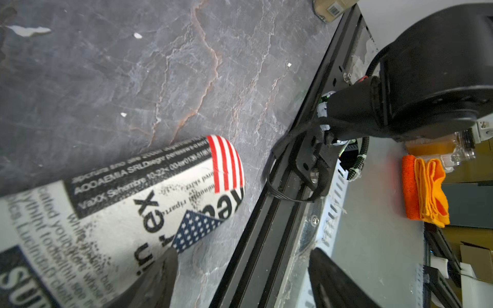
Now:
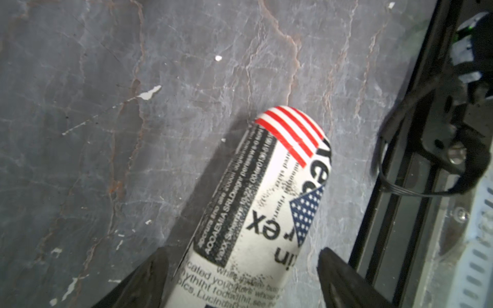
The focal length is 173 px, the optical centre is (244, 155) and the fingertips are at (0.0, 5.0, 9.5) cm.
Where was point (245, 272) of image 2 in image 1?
[96, 241]
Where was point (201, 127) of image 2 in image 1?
[98, 94]
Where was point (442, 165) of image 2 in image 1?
[307, 183]
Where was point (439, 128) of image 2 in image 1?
[307, 155]
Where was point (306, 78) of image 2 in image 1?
[222, 88]
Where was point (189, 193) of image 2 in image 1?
[57, 162]
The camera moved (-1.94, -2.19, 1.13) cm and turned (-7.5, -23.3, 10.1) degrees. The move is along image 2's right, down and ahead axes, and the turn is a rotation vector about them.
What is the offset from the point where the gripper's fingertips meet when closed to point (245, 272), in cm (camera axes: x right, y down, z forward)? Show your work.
Same point in image 1: (96, 241)
Lens distortion: small
With the camera's turn undone = (96, 241) rotated by (7.5, 23.3, -10.1) degrees = (205, 214)
Shift in y = 214 - 272 = -58 px
Pixels from centre = 214 - 155 = 59 px
Depth = (focal length · move down - pixels from centre · move ahead) / shift = (173 · (-2.19) - 59 · 1.13) / (-58) = (-378.87 - 66.67) / (-58) = -445.54 / (-58) = 7.7 cm
Right of the camera ≈ 0.0 cm
Down from the camera ≈ 4.9 cm
Offset = (right, down, depth) - fingertips = (0.0, 4.9, 7.7) - (0.0, 5.0, 9.5) = (0.0, -0.1, -1.8) cm
Would closing now pinch that exact spot? yes
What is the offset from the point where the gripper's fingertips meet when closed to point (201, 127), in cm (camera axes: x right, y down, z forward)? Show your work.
Same point in image 1: (98, 94)
Lens distortion: small
With the camera's turn undone = (98, 94) rotated by (7.5, 23.3, -10.1) degrees = (180, 100)
Shift in y = 100 - 127 = -27 px
Pixels from centre = 100 - 155 = -55 px
Depth = (focal length · move down - pixels from centre · move ahead) / shift = (173 · (-2.19) - (-55) · 1.13) / (-27) = (-378.87 - (-62.15)) / (-27) = -316.72 / (-27) = 11.7 cm
Right of the camera = (x - centre x) · depth / focal length = (201 - 244) · 11.7 / 173 = -2.9 cm
Down from the camera = (y - centre y) · depth / focal length = (127 - 155) · 11.7 / 173 = -1.9 cm
Offset = (right, down, depth) - fingertips = (-2.9, -1.9, 11.7) - (0.0, 5.0, 9.5) = (-2.9, -6.9, 2.2) cm
Would closing now pinch that exact spot? no
